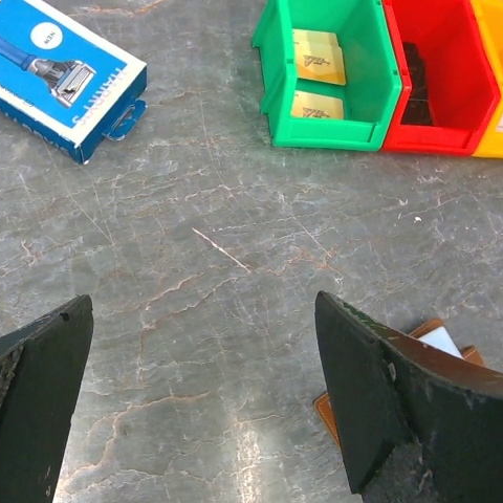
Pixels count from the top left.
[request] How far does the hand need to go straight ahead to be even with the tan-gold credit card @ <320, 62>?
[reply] 0.390 meters
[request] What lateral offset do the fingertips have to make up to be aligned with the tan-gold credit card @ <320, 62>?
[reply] Right by 0.132 meters
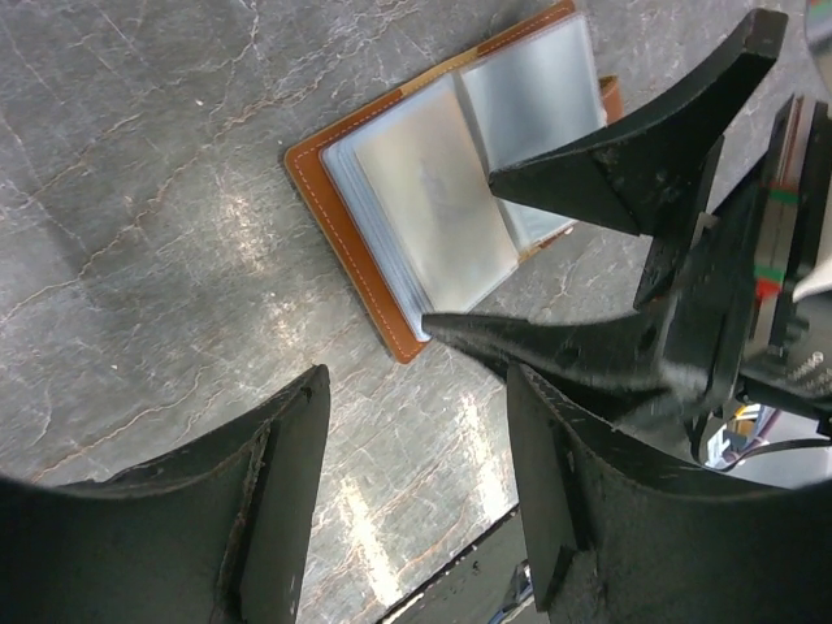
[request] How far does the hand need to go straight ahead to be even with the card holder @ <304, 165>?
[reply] 0.082 meters
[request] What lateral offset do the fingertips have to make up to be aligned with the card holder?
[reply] Left by 0.042 meters
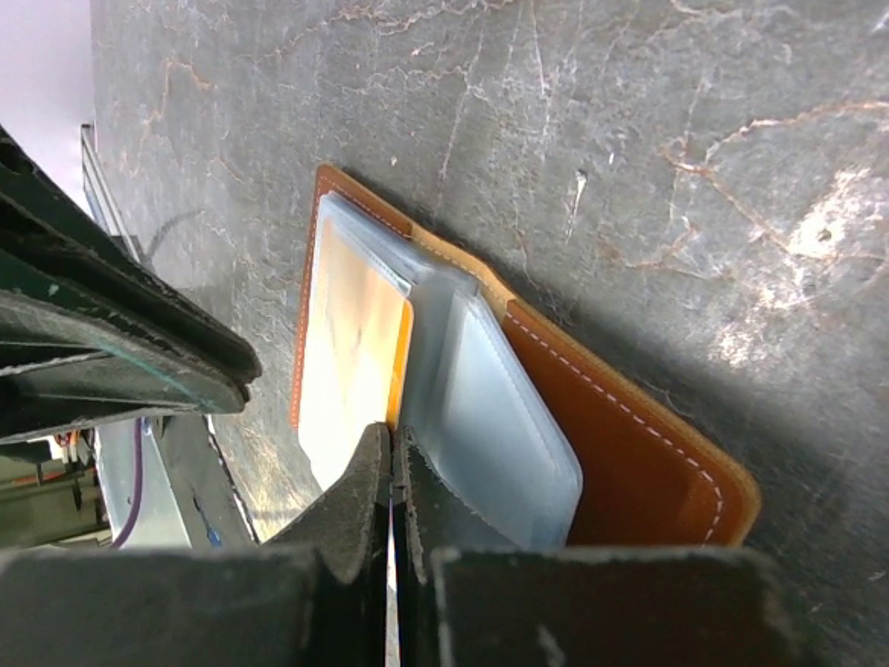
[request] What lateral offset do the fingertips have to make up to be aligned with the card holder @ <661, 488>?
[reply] Right by 0.045 meters
